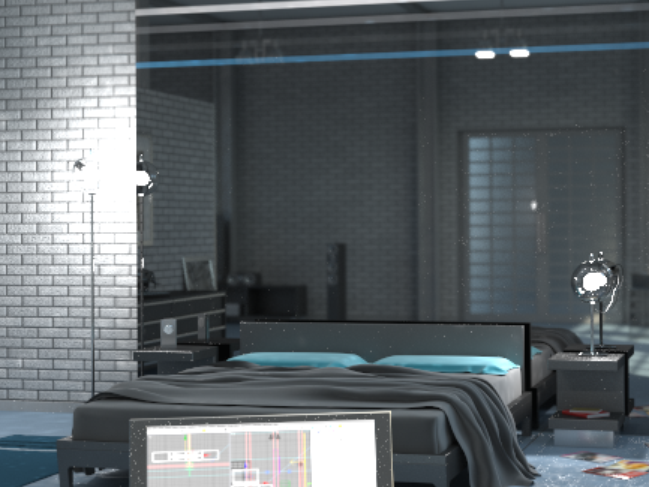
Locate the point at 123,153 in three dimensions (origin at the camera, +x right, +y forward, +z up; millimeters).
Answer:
(-1356, 9106, 611)

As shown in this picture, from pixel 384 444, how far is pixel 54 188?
24.9 feet

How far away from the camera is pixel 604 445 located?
7496mm

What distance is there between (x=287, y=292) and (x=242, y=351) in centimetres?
47

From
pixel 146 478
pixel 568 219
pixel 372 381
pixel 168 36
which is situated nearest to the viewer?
pixel 146 478

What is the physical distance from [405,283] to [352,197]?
0.65 m

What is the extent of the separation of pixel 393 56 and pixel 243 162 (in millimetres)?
1205

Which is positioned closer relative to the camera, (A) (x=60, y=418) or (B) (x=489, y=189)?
(B) (x=489, y=189)

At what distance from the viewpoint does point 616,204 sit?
7.91 meters

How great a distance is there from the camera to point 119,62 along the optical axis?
9110 millimetres

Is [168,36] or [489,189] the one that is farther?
[168,36]

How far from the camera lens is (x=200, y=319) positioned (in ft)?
28.8

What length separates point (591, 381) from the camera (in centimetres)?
782

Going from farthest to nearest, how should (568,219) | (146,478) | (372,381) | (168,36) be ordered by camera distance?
(168,36) > (568,219) > (372,381) > (146,478)

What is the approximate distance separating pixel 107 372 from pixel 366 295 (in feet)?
6.46

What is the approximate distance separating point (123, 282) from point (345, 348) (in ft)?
5.70

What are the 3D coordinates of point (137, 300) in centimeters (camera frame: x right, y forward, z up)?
(-124, 893, -38)

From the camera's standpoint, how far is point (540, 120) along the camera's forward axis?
805 cm

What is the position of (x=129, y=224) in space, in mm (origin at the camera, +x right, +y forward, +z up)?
(-1313, 9100, 133)

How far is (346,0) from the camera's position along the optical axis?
8437mm

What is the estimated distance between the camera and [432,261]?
8.28m

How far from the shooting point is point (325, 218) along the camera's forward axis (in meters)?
8.50

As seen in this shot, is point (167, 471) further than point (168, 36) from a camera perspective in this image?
No
